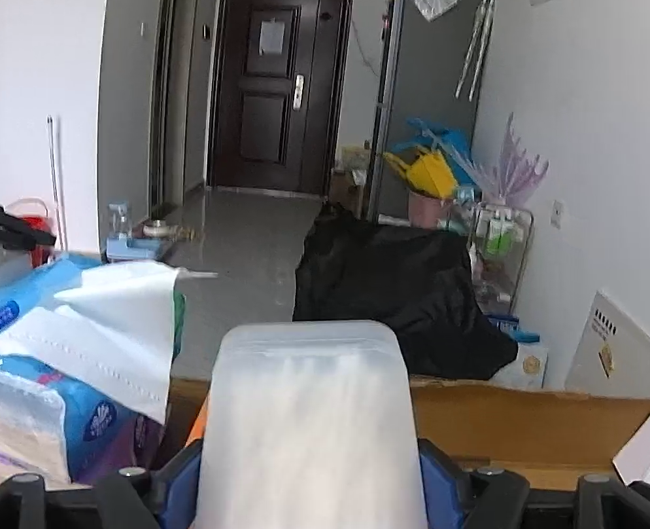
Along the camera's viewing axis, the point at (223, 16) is 4.03 m out.
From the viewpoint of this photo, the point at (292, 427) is 0.12 m away.
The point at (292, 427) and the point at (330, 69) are 4.49 m apart.
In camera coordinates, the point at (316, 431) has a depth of 0.12 m.
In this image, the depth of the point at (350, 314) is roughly 1.31 m.
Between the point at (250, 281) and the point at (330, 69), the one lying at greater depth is the point at (330, 69).
